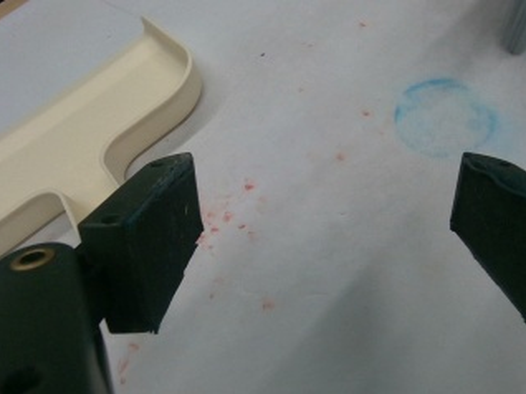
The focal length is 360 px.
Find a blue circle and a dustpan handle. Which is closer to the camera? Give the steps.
Blue circle: at (444, 118), depth ≈ 17.1 cm
Dustpan handle: at (48, 156), depth ≈ 21.6 cm
Compare the depths: 17.1 < 21.6
Closer to the camera: blue circle
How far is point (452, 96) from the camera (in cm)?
17.6
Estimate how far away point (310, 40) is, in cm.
22.1
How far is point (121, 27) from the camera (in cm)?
27.7
